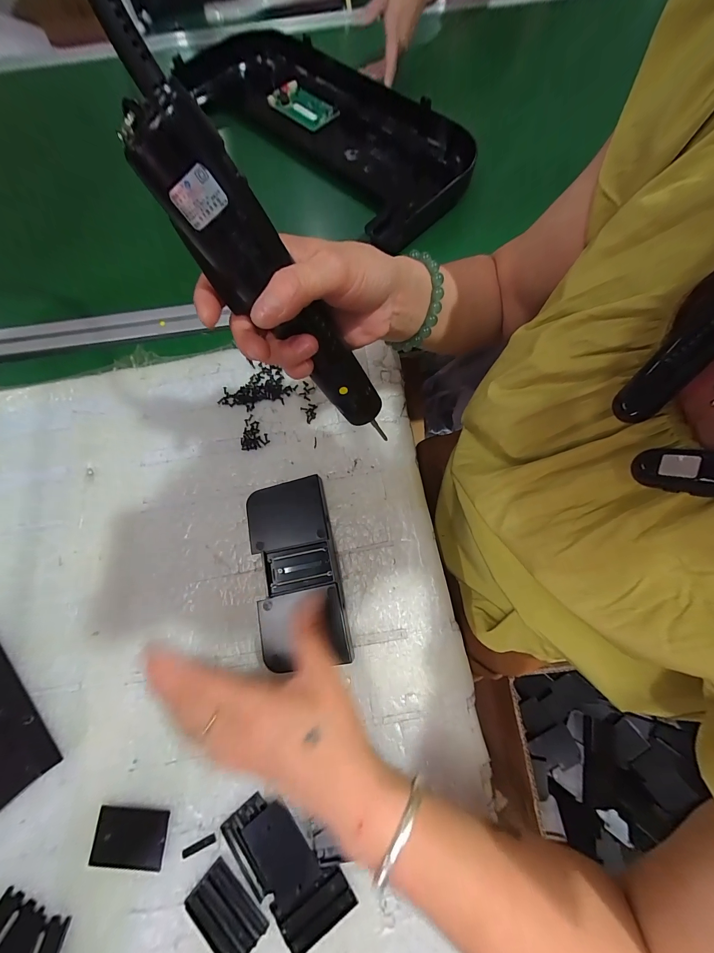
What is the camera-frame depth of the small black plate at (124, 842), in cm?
26.0
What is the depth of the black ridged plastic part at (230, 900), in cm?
24.5
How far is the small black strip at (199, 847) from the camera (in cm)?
25.9
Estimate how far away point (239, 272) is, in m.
0.191
